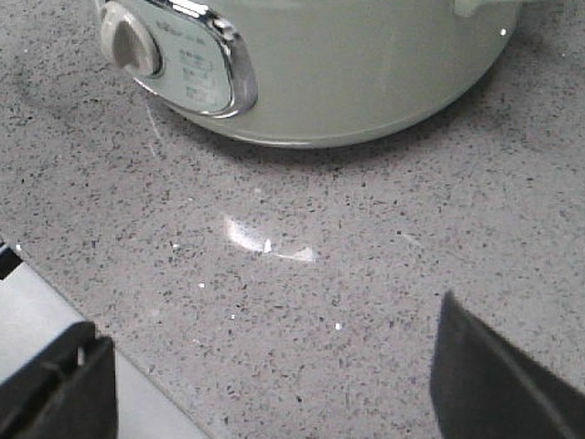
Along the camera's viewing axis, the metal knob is 11.7 inches out.
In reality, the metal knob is 1.4 inches wide.
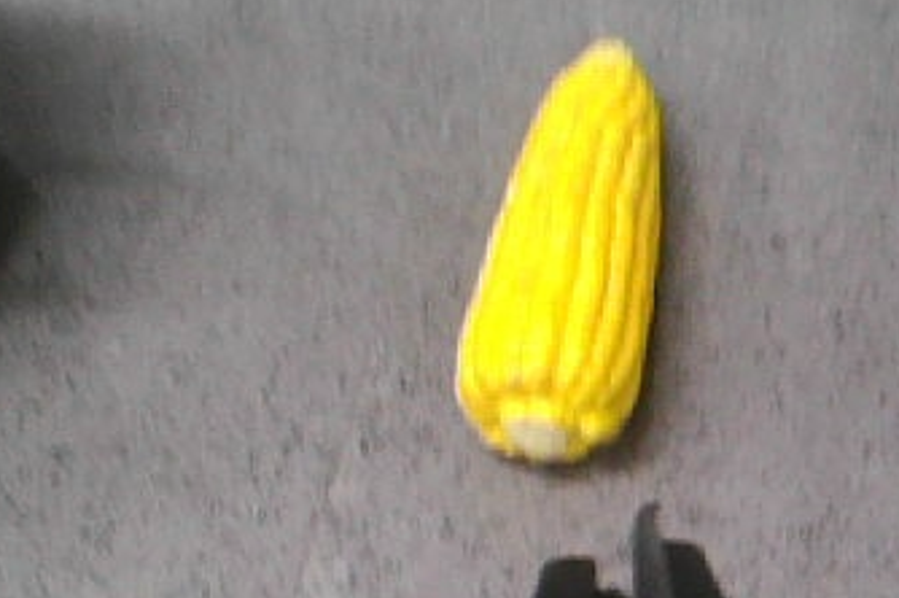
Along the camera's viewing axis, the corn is 14.2 inches out.
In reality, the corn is 1.9 inches wide.
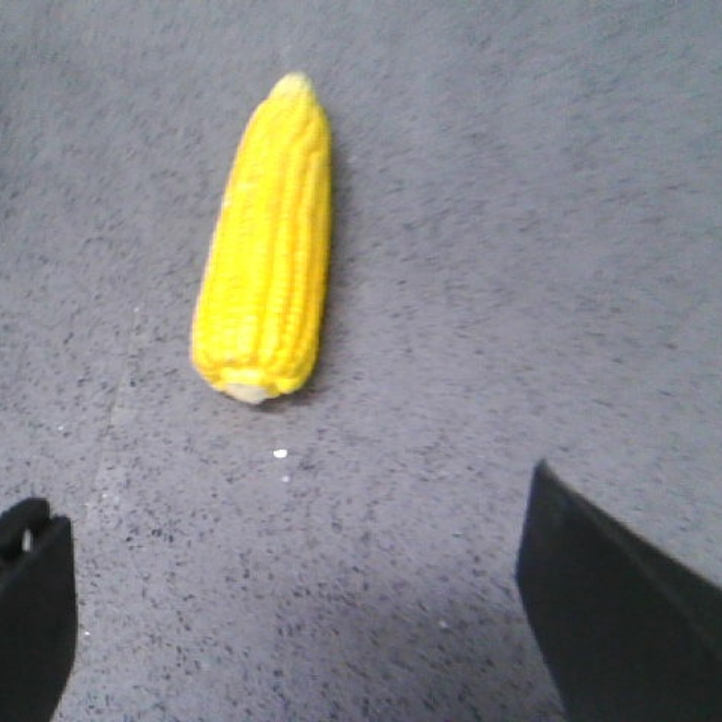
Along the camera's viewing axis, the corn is 11.3 inches out.
